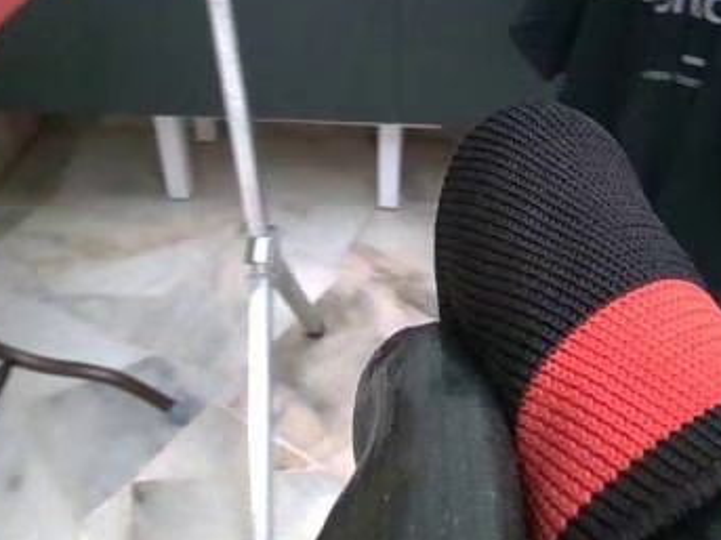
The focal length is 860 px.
camera depth of the point at (381, 362) (cm) ... 9.2
depth offset the point at (62, 412) relative to the point at (682, 143) (cm) ... 39.2
the point at (179, 480) depth estimate (cm) ... 110.7
